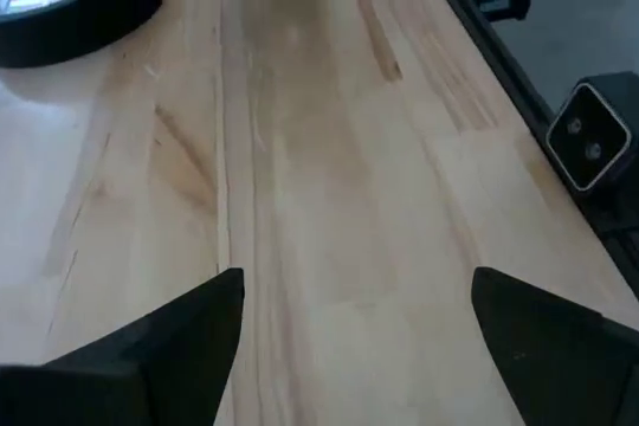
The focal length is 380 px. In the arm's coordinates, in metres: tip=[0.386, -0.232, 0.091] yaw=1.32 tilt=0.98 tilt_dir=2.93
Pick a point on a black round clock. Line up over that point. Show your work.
Black round clock: pixel (18, 33)
Where the gripper would land: (358, 356)
Error right in the picture ≈ -0.260 m
Error up in the picture ≈ 0.249 m
Picture right, in the arm's axes = (cos(yaw), sin(yaw)) = (cos(1.32), sin(1.32)) = (0.248, 0.969)
Picture up, in the arm's axes = (-sin(yaw), cos(yaw)) = (-0.969, 0.248)
Move = error right × picture right + error up × picture up = -0.260 × (0.248, 0.969) + 0.249 × (-0.969, 0.248) = (-0.306, -0.190) m
Goal = tip + move = (0.386, -0.232) + (-0.306, -0.190) = (0.080, -0.422) m
Length of the move = √((-0.306)² + (-0.190)²) = 0.360 m
Lined up before moving (within 0.02 m)? 0.360 ≥ 0.02, so no
